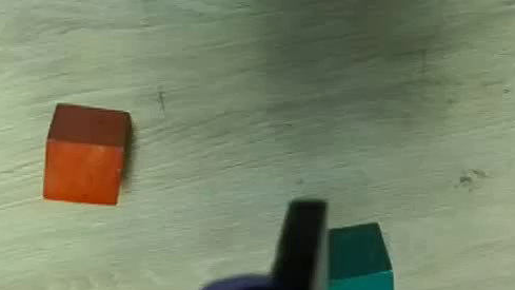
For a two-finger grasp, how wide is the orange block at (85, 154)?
About 4.3cm
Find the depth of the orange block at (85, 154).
About 42.0cm
